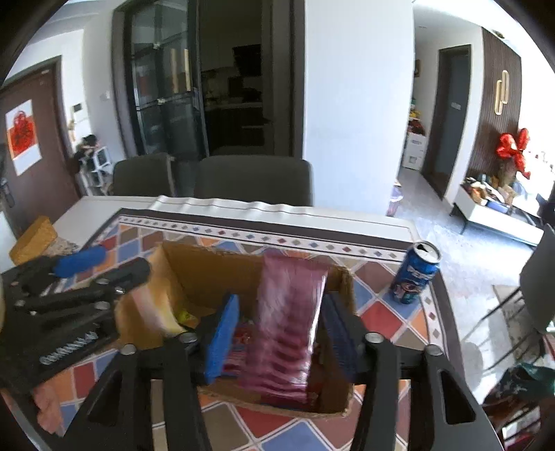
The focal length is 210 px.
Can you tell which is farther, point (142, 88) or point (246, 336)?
point (142, 88)

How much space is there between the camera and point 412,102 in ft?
8.399

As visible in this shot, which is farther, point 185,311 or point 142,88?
point 142,88

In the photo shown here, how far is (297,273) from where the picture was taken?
0.122m

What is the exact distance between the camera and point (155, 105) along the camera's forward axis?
48.34 inches

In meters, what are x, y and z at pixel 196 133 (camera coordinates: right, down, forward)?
(-0.598, -0.757, 1.315)

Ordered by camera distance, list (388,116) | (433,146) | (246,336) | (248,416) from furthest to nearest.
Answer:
(433,146) → (388,116) → (246,336) → (248,416)

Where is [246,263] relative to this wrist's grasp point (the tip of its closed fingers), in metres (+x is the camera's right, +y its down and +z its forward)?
(-0.038, -0.011, 0.101)

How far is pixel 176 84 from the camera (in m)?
1.112

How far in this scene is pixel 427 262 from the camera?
0.266m

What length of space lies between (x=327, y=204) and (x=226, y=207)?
94.7cm

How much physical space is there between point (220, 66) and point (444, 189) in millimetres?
3701

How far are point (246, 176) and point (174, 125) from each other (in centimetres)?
123.5

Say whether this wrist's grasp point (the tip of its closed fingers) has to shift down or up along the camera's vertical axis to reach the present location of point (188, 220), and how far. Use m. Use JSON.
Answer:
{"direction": "up", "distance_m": 0.086}

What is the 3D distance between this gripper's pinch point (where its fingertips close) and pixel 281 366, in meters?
0.042

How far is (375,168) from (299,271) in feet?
4.151

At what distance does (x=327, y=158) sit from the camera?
46.79 inches

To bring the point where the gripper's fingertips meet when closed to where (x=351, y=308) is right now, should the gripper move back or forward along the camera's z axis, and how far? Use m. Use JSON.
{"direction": "forward", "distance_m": 0.051}

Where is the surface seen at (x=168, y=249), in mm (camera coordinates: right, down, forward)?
(-143, 13, 246)

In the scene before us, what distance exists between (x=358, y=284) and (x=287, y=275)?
0.973 feet

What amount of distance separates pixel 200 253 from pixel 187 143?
153.7cm

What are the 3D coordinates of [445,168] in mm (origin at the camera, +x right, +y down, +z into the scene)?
(2225, -949, 2127)

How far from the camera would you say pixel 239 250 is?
0.448 metres

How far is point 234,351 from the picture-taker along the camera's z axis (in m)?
0.264

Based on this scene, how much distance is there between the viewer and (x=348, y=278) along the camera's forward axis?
0.665 ft

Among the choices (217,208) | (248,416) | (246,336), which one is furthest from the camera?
(217,208)

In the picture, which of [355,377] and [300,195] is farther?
[300,195]
